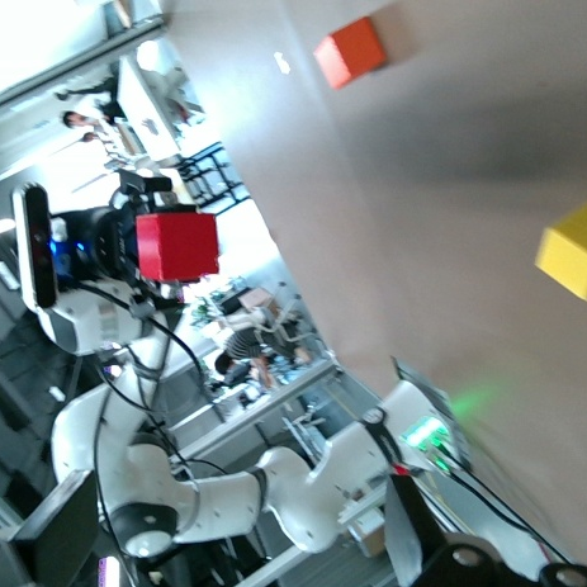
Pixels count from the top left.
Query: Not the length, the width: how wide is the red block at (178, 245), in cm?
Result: 6.2
